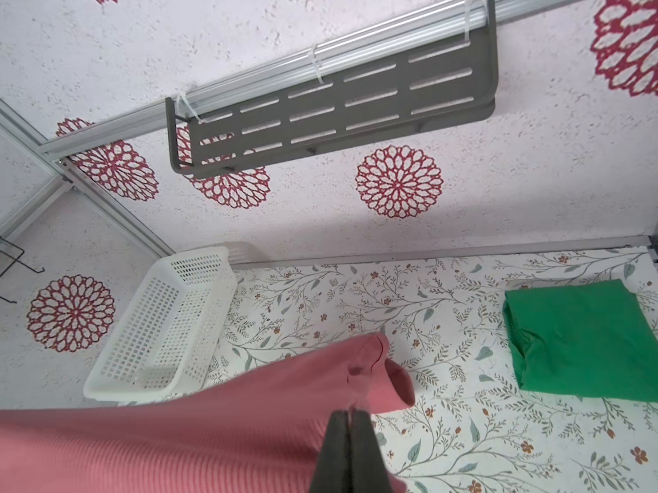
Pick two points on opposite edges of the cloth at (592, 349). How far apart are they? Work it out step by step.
True size ≈ 16.5 cm
Edges: (586, 284), (597, 397)
Apparent size = √((597 - 586)² + (397 - 284)²) = 114 px
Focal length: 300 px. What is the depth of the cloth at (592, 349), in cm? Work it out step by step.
Depth = focal length × true size / apparent size = 300 × 16.5 / 114 = 43.4 cm
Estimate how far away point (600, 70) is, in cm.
39.3
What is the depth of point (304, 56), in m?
0.418
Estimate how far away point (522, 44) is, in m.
0.387
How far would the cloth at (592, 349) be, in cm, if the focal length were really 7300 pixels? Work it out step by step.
Depth = focal length × true size / apparent size = 7300 × 16.5 / 114 = 1056.6 cm
